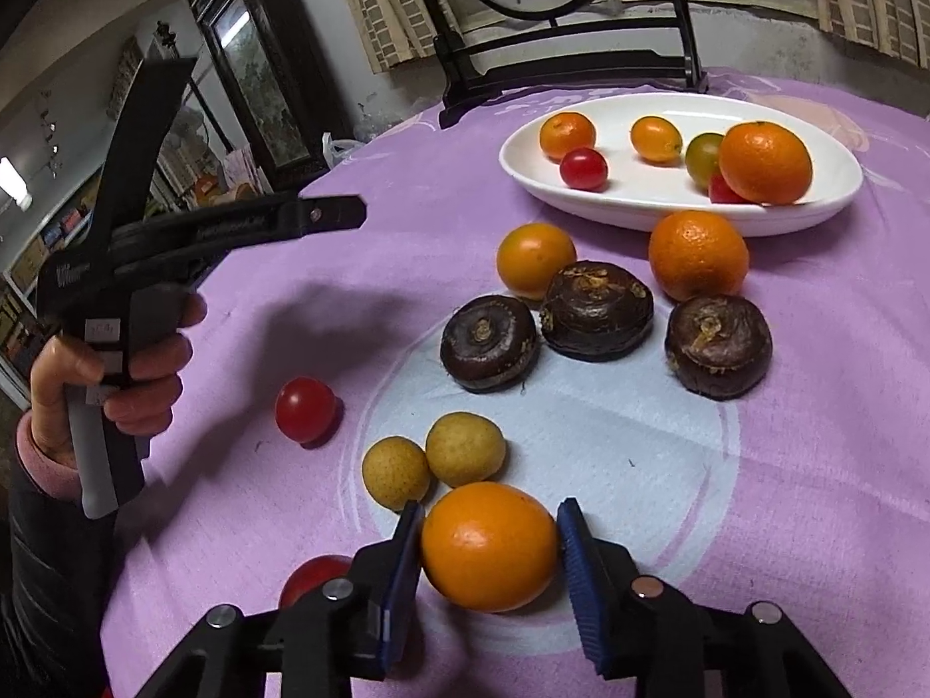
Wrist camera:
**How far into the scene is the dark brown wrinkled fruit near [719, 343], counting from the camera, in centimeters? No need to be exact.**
12 cm

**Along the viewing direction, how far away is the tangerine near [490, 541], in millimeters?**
97 mm

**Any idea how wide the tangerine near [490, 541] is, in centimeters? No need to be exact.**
4 cm

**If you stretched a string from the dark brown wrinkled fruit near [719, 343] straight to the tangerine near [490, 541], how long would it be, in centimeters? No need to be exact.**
10 cm

